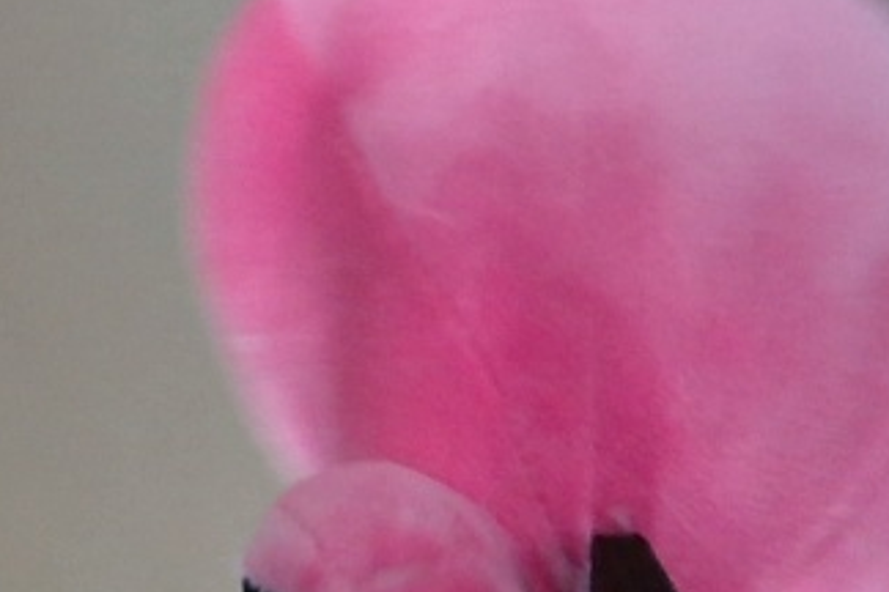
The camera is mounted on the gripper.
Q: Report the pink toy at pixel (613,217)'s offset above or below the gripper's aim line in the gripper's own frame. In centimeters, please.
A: Up by 5.1 cm.
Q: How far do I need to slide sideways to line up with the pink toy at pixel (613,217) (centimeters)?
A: Right by 5.4 cm.
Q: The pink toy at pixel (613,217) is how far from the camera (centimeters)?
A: 17.2 cm.
